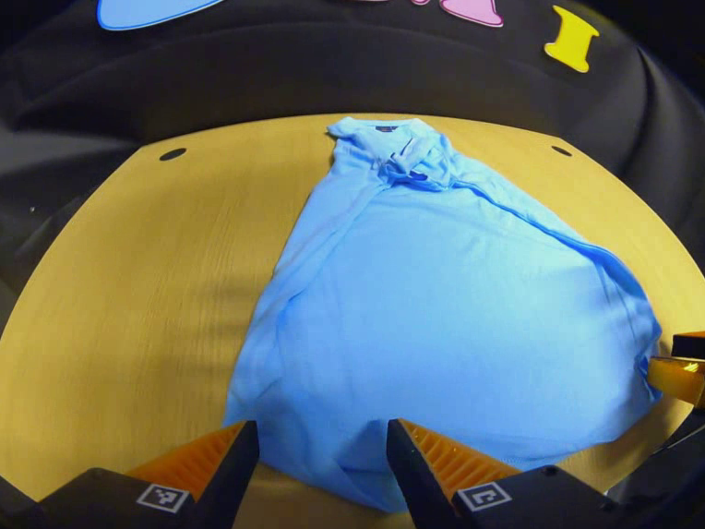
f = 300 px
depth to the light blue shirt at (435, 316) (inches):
7.7
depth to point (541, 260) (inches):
9.3
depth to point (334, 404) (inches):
6.0
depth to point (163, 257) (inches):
9.9
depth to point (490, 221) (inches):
10.7
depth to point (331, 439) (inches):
5.4
